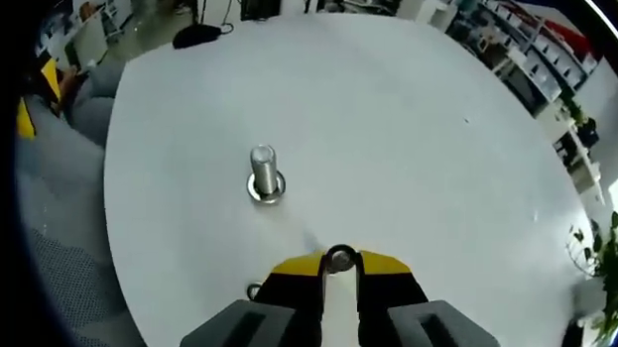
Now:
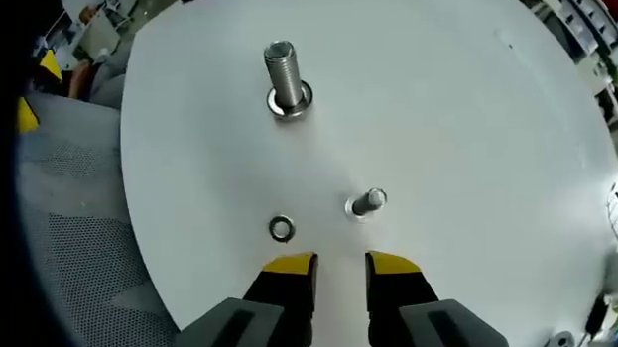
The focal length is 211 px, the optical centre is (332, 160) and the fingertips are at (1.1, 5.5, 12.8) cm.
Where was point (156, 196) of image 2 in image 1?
[139, 249]
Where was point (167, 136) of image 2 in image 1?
[150, 194]
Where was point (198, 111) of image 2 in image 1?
[182, 178]
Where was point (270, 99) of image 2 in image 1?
[249, 183]
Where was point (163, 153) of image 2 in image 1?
[146, 209]
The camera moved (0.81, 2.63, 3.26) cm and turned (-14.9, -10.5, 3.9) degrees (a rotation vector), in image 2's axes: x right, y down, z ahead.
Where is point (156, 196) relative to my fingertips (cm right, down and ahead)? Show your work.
Same point in image 1: (139, 249)
Lens distortion: too large to triangulate
Depth ≈ 14.5 cm
Right of the camera ≈ -16.7 cm
Down from the camera ≈ 3.4 cm
From the fingertips = (right, down, depth) - fingertips = (-16.7, 3.4, 14.5) - (1.1, 5.5, 12.8) = (-17.8, -2.1, 1.7) cm
Between the fingers? no
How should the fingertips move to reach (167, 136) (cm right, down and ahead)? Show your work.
Same point in image 1: (150, 194)
Lens distortion: too large to triangulate
Depth ≈ 16.3 cm
Right of the camera ≈ -16.7 cm
Down from the camera ≈ -2.5 cm
From the fingertips = (right, down, depth) - fingertips = (-16.7, -2.5, 16.3) - (1.1, 5.5, 12.8) = (-17.8, -8.0, 3.5) cm
Between the fingers? no
